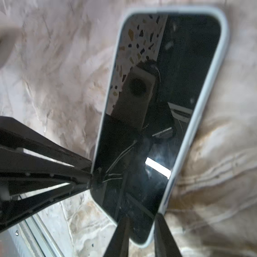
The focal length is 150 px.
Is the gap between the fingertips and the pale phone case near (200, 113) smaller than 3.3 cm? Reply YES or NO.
NO.
